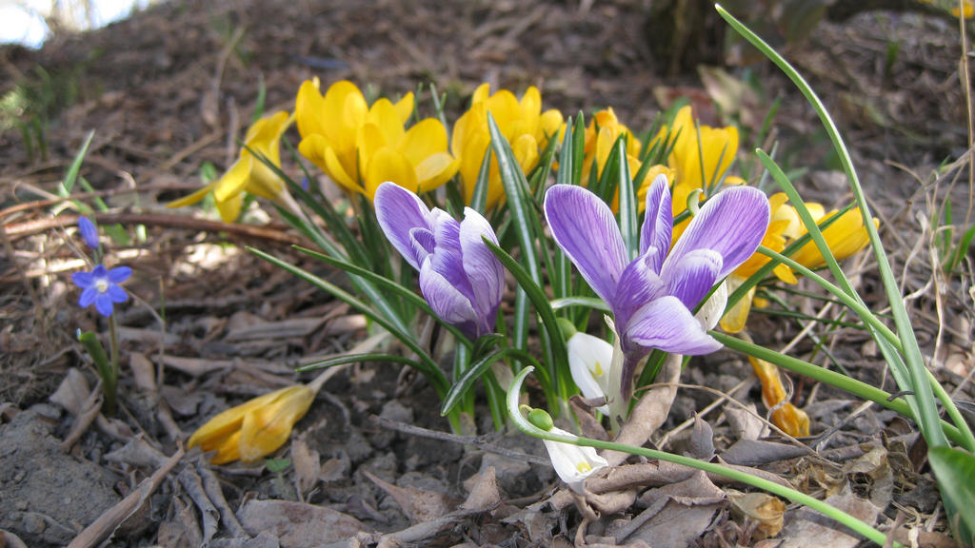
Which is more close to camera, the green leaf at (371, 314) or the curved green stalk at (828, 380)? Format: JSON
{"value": "curved green stalk"}
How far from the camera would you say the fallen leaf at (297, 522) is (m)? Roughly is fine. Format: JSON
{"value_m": 0.28}
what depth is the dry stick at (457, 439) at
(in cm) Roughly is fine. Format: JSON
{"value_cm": 28}
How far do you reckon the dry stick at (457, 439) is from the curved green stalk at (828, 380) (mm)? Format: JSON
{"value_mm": 116}
